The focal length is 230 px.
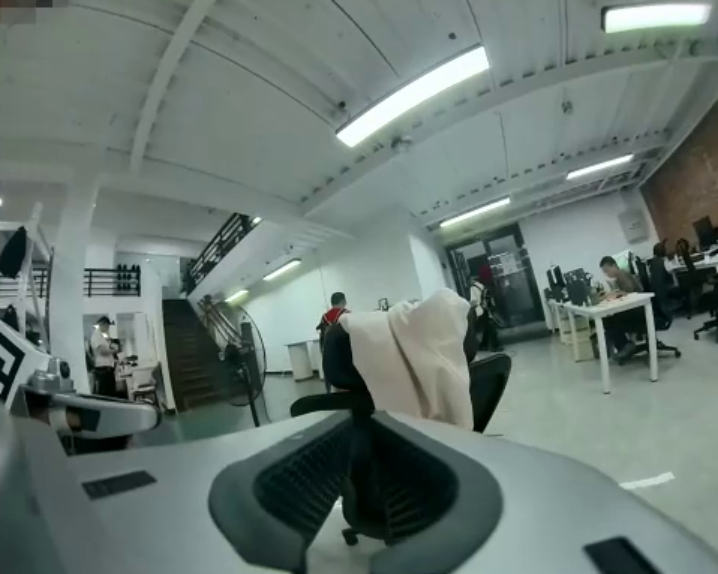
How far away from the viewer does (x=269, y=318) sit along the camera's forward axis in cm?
549.5

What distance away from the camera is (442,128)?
1.90m

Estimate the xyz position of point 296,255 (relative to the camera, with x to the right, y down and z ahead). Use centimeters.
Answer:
(-133.9, -67.7, 473.9)

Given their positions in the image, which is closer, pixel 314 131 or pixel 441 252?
pixel 314 131

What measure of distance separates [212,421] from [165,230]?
5.75 metres

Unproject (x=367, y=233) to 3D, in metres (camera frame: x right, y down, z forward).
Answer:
(0.157, -0.957, 3.963)

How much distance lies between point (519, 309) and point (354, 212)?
409.2 cm

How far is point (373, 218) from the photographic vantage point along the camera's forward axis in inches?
153.89

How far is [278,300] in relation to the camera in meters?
5.31

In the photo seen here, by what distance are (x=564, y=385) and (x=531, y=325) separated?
3030 millimetres

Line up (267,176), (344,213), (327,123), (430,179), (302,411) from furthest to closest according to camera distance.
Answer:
(344,213) → (430,179) → (267,176) → (327,123) → (302,411)

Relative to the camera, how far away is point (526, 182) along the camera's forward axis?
3.13 metres

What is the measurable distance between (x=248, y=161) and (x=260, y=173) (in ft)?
0.78

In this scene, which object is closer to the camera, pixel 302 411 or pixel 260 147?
pixel 302 411

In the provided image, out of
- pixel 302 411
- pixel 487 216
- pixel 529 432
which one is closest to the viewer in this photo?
pixel 302 411

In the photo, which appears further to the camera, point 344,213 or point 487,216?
point 487,216

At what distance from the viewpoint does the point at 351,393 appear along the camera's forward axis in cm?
43.0

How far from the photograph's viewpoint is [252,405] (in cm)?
154.1

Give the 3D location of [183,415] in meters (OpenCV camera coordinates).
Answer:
(-2.655, 1.896, 2.622)

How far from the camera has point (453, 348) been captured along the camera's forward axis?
0.28 metres

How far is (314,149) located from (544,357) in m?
4.23

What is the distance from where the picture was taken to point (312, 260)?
15.310 ft

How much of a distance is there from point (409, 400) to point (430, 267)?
401.3 centimetres
